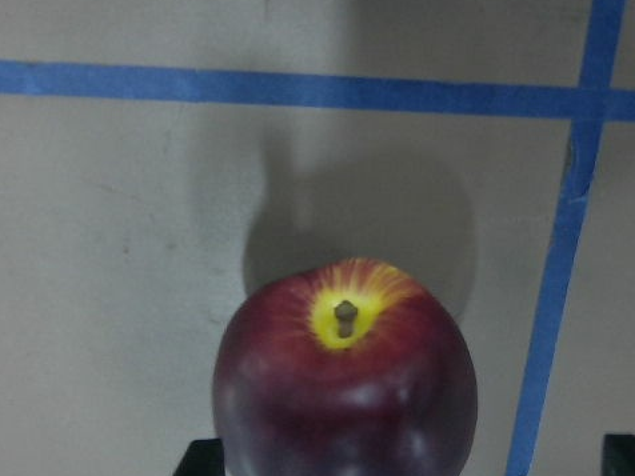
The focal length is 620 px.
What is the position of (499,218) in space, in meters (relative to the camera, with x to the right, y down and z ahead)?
(0.062, -0.007, 0.205)

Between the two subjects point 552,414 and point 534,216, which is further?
point 552,414

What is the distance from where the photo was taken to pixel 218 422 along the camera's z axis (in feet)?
0.566

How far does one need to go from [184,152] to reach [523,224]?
11.4cm

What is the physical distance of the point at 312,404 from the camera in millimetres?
157

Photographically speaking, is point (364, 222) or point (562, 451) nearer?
point (364, 222)

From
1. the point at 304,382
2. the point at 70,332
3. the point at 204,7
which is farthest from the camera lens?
the point at 70,332

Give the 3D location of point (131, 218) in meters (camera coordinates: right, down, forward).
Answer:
(-0.061, -0.007, 0.209)

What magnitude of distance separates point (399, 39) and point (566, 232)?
87 millimetres

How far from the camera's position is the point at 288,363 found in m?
0.162

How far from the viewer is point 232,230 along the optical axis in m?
0.210

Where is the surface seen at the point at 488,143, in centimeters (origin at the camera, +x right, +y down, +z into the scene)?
(5.5, -3.0, 19.5)

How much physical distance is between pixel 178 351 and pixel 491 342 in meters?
0.115

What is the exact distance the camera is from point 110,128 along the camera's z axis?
19.6 cm

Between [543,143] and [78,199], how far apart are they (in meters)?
0.152

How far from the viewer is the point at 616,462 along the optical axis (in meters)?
0.131

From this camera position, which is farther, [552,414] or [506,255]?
[552,414]

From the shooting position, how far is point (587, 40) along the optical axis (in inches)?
7.13

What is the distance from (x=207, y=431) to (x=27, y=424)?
0.068 metres

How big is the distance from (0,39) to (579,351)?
0.219 m

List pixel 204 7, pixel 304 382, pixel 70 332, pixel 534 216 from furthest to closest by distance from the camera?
pixel 70 332
pixel 534 216
pixel 204 7
pixel 304 382

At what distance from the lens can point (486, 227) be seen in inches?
8.15

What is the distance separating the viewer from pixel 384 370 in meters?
0.160
